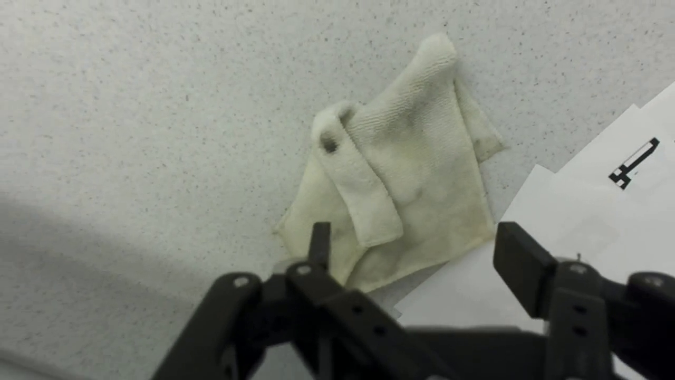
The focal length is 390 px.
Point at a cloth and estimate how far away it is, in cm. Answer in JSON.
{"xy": [392, 183], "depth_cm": 30.9}
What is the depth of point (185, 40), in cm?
27.4
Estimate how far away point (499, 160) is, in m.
0.298
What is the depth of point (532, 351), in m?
0.089
